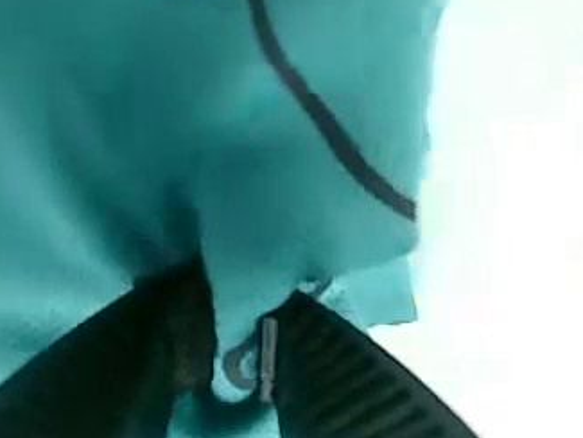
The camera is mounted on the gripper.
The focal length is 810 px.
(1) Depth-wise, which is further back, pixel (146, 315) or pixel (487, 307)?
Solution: pixel (487, 307)
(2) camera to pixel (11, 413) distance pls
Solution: 3.9 inches
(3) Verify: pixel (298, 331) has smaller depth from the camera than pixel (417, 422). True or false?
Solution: false
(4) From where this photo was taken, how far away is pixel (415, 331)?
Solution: 7.1 inches
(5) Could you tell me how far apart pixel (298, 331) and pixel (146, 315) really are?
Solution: 0.9 inches
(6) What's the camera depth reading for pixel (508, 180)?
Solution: 6.5 inches
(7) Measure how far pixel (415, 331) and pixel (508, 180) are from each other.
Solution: 1.6 inches
